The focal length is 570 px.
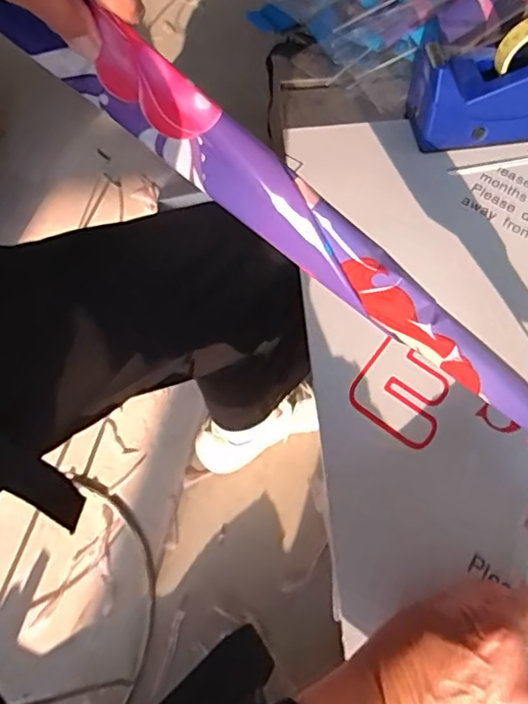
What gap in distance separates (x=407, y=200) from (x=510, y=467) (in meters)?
0.25

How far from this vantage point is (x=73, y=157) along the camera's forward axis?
1.11 meters

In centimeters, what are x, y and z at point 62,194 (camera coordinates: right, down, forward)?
(-37.8, -31.0, 111.9)

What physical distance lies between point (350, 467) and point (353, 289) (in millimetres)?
149

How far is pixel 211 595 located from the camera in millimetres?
846

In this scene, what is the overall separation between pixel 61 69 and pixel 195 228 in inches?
7.20

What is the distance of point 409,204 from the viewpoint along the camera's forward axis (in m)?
0.51

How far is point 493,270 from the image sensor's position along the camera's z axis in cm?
46.8

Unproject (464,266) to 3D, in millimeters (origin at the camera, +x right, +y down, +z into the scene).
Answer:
(177, -75, 475)

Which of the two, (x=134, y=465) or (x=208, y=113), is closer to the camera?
(x=208, y=113)

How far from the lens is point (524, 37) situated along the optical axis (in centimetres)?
42.3

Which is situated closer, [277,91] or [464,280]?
[464,280]

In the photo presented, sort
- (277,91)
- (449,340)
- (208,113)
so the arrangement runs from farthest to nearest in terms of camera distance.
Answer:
(277,91), (449,340), (208,113)

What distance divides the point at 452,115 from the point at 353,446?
305 millimetres

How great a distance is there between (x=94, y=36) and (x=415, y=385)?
322mm

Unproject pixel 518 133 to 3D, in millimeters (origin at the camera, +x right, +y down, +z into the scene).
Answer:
(252, -213, 497)

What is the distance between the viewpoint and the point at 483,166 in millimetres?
508

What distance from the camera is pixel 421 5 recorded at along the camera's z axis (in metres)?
0.54

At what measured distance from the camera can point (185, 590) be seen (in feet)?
2.79

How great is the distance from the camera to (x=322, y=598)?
828 mm

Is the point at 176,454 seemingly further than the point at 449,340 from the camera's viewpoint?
Yes

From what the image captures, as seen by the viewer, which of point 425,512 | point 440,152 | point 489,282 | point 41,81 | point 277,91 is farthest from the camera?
point 41,81

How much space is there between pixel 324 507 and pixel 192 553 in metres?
0.46
